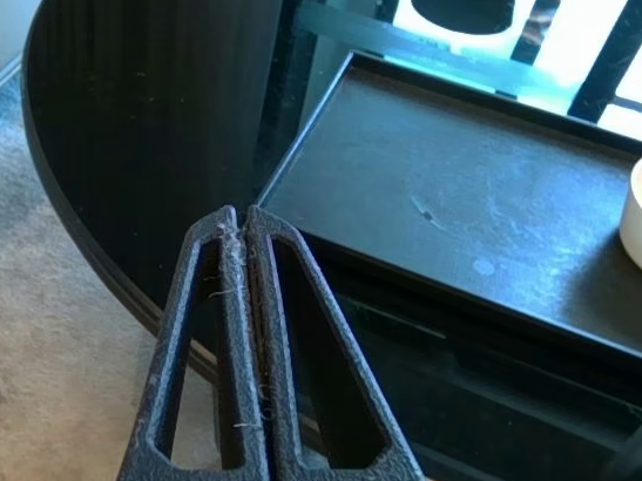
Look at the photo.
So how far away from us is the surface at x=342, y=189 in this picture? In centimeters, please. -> Roughly 58.5 cm from the viewpoint.
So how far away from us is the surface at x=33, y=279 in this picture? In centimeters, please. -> Roughly 101.6 cm from the viewpoint.
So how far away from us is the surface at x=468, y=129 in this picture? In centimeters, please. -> Roughly 66.7 cm from the viewpoint.
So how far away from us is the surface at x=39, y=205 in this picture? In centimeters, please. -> Roughly 112.0 cm from the viewpoint.
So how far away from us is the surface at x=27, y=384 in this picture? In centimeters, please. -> Roughly 90.0 cm from the viewpoint.
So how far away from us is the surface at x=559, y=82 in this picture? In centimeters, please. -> Roughly 77.0 cm from the viewpoint.
